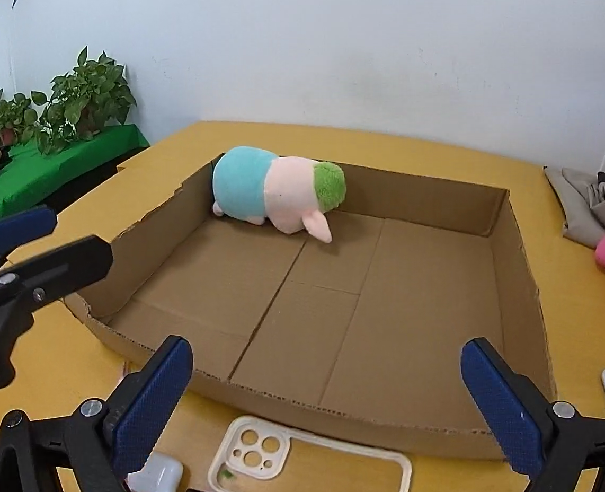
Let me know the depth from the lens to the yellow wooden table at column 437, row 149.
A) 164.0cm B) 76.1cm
B) 76.1cm
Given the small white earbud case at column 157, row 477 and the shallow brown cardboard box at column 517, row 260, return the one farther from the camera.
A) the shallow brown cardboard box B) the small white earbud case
A) the shallow brown cardboard box
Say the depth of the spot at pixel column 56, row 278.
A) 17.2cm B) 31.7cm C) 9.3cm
C) 9.3cm
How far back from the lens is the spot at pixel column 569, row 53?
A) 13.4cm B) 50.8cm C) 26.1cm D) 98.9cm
B) 50.8cm
